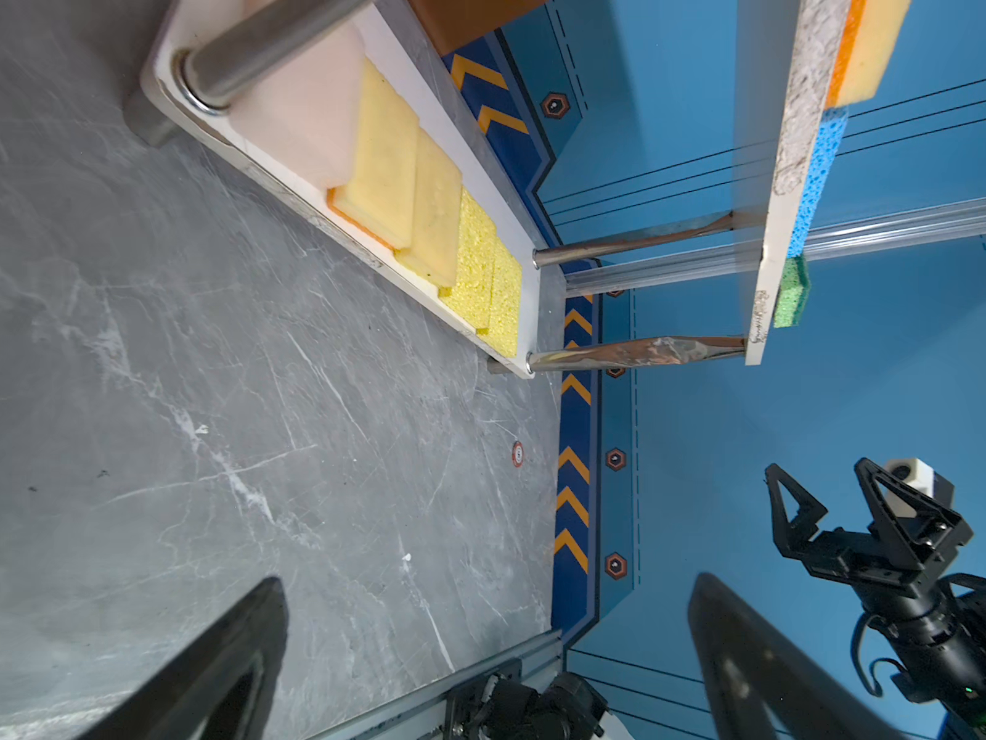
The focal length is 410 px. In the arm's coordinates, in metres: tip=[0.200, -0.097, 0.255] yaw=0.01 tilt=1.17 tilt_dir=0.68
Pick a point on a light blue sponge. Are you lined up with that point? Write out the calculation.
Light blue sponge: pixel (835, 116)
Where the gripper would land if lowered straight down: (54, 508)
Error right in the picture ≈ 0.148 m
Error up in the picture ≈ 0.174 m
Picture right, in the arm's axes = (cos(yaw), sin(yaw)) = (cos(0.01), sin(0.01)) = (1.000, 0.010)
Picture up, in the arm's axes = (-sin(yaw), cos(yaw)) = (-0.010, 1.000)
Move = error right * picture right + error up * picture up = 0.148 * (1.000, 0.010) + 0.174 * (-0.010, 1.000) = (0.146, 0.175) m
Goal = tip + move = (0.200, -0.097) + (0.146, 0.175) = (0.346, 0.078) m
Length of the move = sqrt(0.146^2 + 0.175^2) = 0.228 m
Lined up (within 0.02 m)? 0.228 >= 0.02, so no
